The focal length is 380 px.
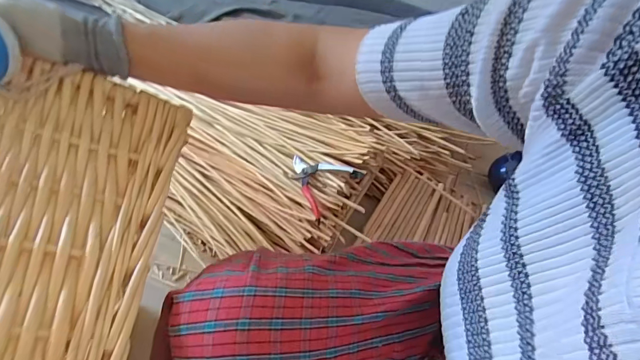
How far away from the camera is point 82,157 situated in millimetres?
339

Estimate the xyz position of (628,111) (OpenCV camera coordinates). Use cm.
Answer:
(16.1, -3.6, 19.8)

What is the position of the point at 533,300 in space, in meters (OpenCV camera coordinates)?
(0.130, 0.073, 0.231)

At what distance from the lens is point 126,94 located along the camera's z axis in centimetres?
39.3

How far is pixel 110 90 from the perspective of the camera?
0.385 m

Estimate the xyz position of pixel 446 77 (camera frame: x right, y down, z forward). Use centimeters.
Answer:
(9.3, -7.6, 28.0)

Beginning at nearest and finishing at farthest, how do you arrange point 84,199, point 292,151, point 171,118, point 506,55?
point 506,55 < point 84,199 < point 171,118 < point 292,151

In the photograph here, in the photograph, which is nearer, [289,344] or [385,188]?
[289,344]

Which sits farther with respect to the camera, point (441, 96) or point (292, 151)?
point (292, 151)

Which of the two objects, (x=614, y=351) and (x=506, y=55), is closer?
(x=614, y=351)

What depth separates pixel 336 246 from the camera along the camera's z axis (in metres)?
0.887

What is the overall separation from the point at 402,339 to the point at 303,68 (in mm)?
272

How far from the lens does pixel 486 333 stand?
256mm

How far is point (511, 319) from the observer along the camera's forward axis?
24.1 centimetres

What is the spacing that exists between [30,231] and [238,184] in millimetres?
650

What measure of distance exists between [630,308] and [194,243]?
89.2cm

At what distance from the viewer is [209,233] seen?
0.935 metres

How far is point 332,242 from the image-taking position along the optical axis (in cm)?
88.6

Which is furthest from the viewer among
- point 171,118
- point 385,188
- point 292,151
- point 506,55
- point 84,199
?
point 385,188

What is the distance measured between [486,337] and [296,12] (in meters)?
1.328

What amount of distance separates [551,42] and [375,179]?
0.830 meters

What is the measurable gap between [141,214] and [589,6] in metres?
0.357

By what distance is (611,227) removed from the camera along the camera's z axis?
19.8 centimetres
